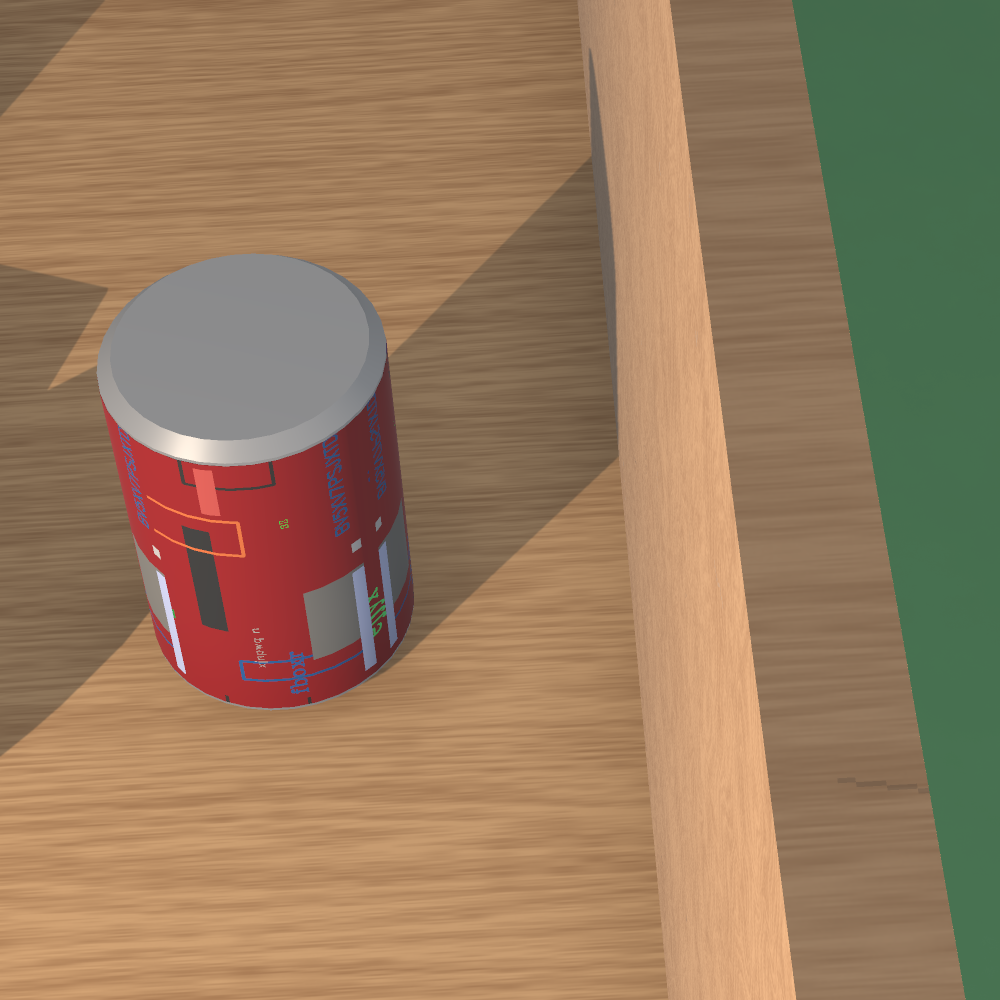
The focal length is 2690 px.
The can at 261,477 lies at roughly 66.6 cm from the camera.
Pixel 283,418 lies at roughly 66.5 cm from the camera.
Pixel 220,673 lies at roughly 73.0 cm from the camera.
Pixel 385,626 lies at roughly 73.6 cm from the camera.
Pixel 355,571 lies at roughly 70.8 cm from the camera.
